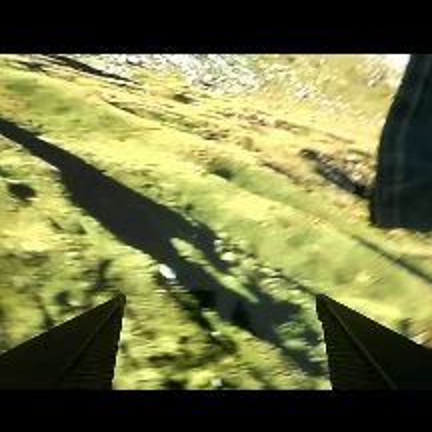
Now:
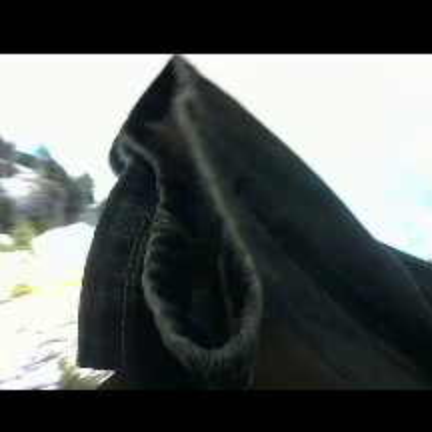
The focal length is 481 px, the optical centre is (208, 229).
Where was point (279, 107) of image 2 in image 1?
out of view
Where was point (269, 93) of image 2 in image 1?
out of view
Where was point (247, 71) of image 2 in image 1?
out of view
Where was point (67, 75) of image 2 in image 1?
out of view
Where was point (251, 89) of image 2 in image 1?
out of view
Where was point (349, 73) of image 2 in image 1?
out of view
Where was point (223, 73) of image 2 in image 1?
out of view
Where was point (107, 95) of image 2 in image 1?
out of view
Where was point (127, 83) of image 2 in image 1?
out of view
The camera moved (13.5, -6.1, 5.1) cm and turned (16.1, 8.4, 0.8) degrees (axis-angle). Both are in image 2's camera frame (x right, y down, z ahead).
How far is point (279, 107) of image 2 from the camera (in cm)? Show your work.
Match in image 1: out of view, so can't triangulate
Depth by eye ~ 44.2 cm
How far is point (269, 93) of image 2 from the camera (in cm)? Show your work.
Match in image 1: out of view, so can't triangulate
Depth by eye ~ 44.9 cm
